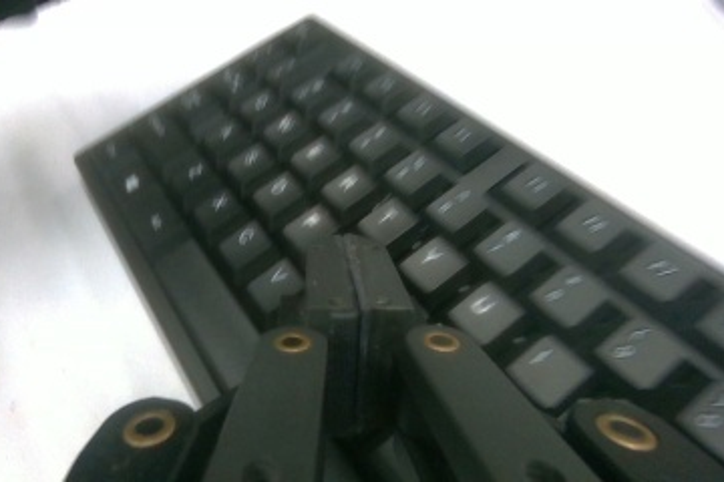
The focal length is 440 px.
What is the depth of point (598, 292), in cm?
11.0
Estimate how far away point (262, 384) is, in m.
0.060
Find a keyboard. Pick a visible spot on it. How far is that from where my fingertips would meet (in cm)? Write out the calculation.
Where the fingertips would meet: at (337, 266), depth ≈ 11.2 cm
Keyboard: at (308, 147), depth ≈ 15.5 cm
Ahead = object depth − fingertip depth = 15.5 − 11.2 = 4.3 cm
Right of the fingertips ≈ -0.7 cm
Down from the fingertips ≈ -4.0 cm
Total distance = √(ahead² + right² + down²) = √(4.3² + (-0.7)² + (-4.0)²) = 5.9 cm
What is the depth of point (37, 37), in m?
0.270
